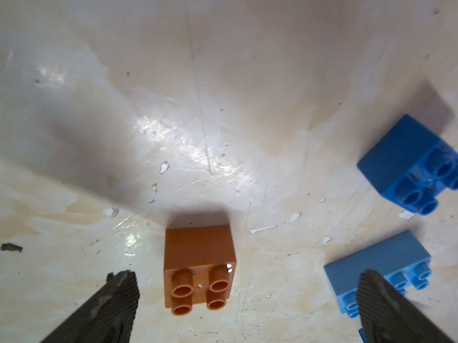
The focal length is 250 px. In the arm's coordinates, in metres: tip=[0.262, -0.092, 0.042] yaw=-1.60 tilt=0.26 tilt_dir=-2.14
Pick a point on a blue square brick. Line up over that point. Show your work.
Blue square brick: at (411, 165)
Going straight down, the gripper lands at: (228, 214)
Error right in the picture: about 0.073 m
Error up in the picture: about 0.031 m
Picture right, in the arm's axes = (cos(yaw), sin(yaw)) = (cos(-1.60), sin(-1.60)) = (-0.029, -1.000)
Picture up, in the arm's axes = (-sin(yaw), cos(yaw)) = (1.000, -0.029)
Move = error right * picture right + error up * picture up = 0.073 * (-0.029, -1.000) + 0.031 * (1.000, -0.029) = (0.029, -0.074) m
Goal = tip + move = (0.262, -0.092) + (0.029, -0.074) = (0.291, -0.166) m
Distance to move = sqrt(0.029^2 + (-0.074)^2) = 0.079 m
Lined up to begin with (within 0.02 m)? 0.079 >= 0.02, so no
